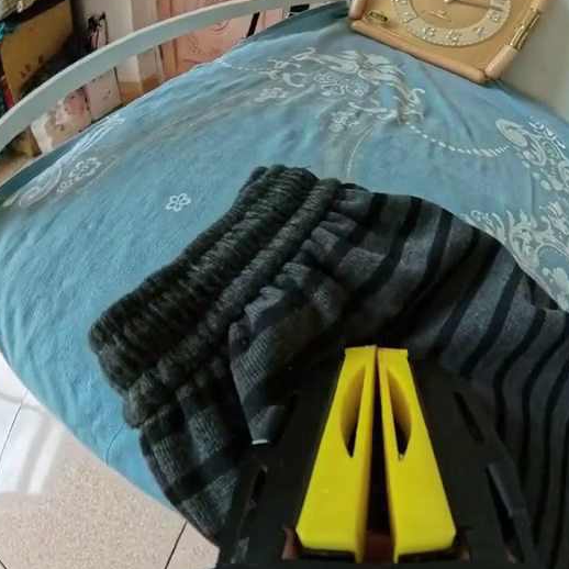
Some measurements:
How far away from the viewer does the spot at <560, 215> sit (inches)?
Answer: 13.5
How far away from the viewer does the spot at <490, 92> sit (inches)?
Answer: 21.5
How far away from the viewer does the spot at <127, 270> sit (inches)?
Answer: 10.6
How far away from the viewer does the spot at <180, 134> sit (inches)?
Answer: 15.1
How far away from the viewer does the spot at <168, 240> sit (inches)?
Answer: 11.2
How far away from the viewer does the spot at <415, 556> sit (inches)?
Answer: 1.7
